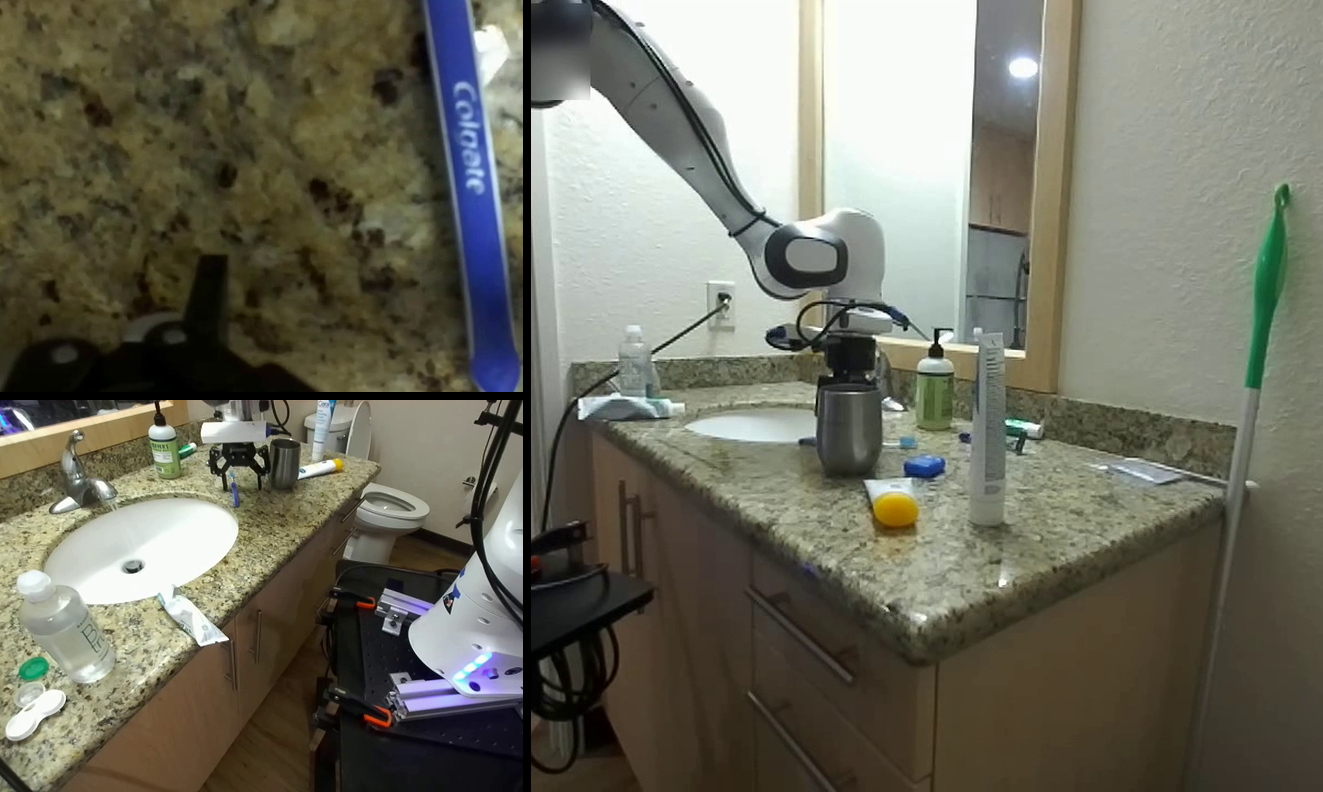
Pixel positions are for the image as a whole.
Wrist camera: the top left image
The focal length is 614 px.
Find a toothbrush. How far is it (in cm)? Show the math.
Position in the image: (472, 158)
Edge pixels: (449, 179), (495, 173)
Size in pixels = sqrt((495 - 449)^2 + (179 - 173)^2) = 46 px
Real size ≈ 1.0 cm
Depth = focal length * real size / size in pixels = 614 * 1.0 / 46 = 13.3 cm
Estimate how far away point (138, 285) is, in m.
0.169
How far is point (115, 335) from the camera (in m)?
0.176
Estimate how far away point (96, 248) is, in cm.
16.7
